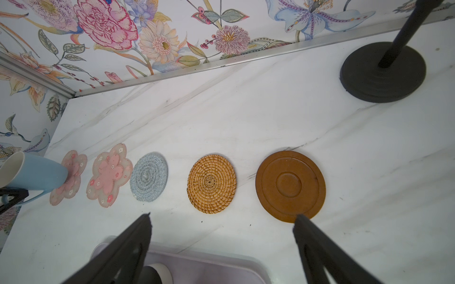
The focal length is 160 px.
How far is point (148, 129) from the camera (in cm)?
43.4
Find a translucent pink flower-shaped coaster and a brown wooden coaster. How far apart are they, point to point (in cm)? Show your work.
Translucent pink flower-shaped coaster: at (112, 168), depth ≈ 42.9 cm
Brown wooden coaster: at (289, 179), depth ≈ 27.1 cm
Gap across the image ≈ 41.1 cm
Depth gap = 42.9 - 27.1 = 15.8 cm
Distance = √(gap across the image² + depth gap²) = √(41.1² + 15.8²) = 44.0 cm
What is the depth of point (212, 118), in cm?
37.6
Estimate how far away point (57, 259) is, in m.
0.390
